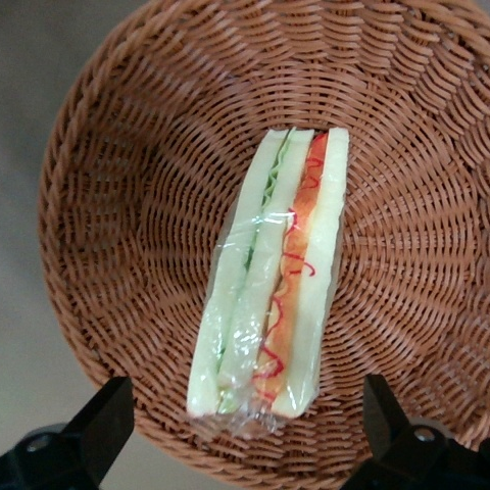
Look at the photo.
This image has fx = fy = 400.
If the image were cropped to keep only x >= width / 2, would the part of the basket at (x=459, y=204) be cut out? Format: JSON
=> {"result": "no"}
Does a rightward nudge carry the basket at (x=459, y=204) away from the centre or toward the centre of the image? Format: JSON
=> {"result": "away from the centre"}
